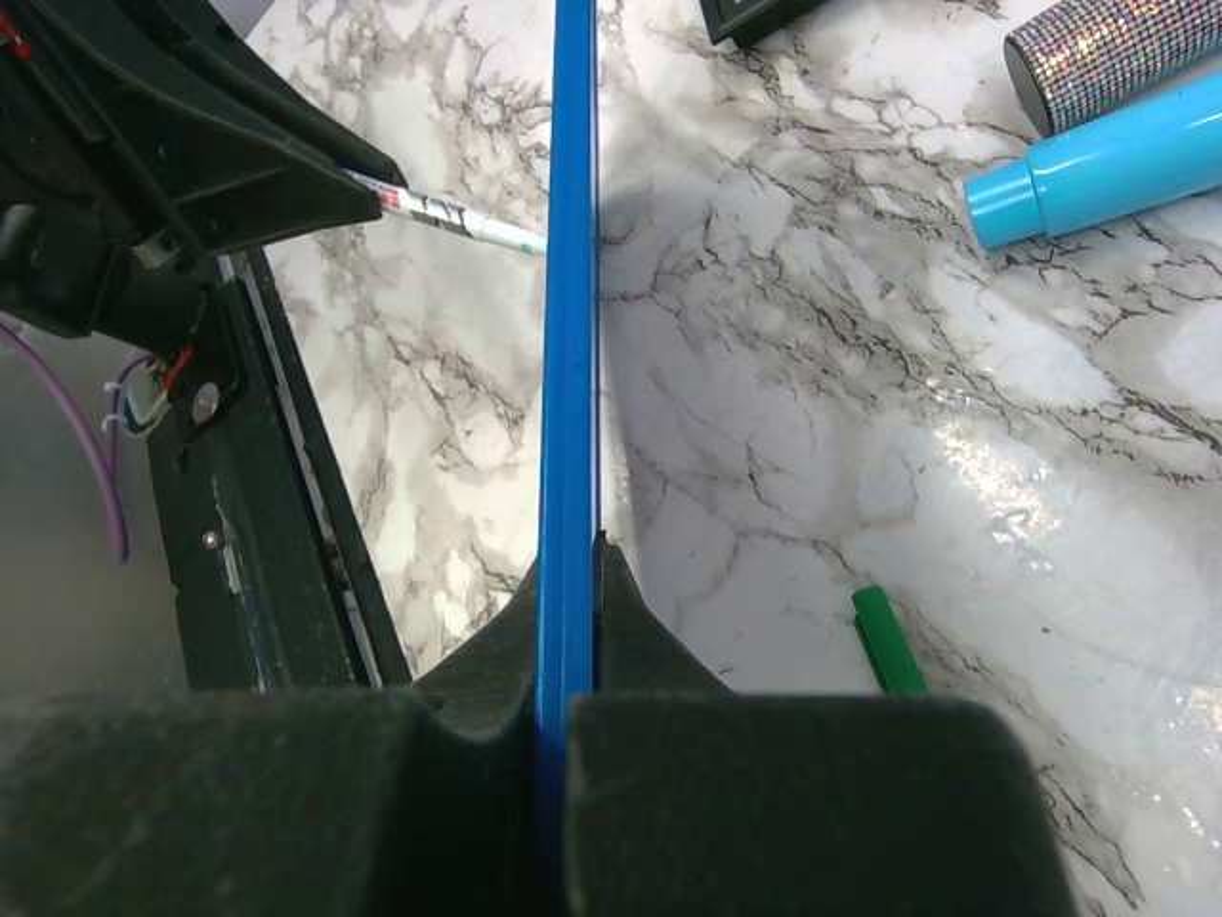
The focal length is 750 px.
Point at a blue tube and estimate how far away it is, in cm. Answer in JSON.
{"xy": [1152, 153], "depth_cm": 22.3}
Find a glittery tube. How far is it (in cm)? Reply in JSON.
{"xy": [1083, 56], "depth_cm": 23.4}
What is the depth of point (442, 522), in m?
0.376
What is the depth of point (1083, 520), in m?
0.232
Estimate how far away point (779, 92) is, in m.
0.334
